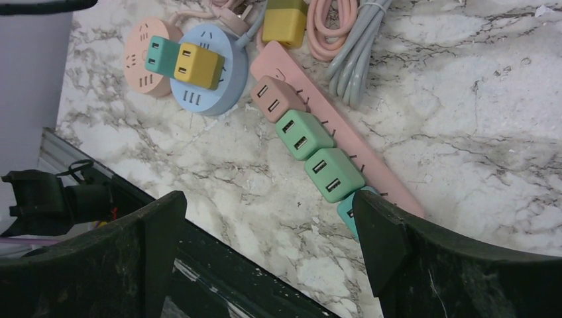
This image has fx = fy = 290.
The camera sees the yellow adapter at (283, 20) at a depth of 29.3 cm.
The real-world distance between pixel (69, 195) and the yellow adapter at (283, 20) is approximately 40.6 cm.
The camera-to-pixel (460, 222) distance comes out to 24.0 cm.
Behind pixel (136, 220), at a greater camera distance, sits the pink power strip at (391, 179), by 14.8 cm.
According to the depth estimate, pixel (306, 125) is 23.2 cm from the camera.
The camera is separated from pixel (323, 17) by 27.4 cm.
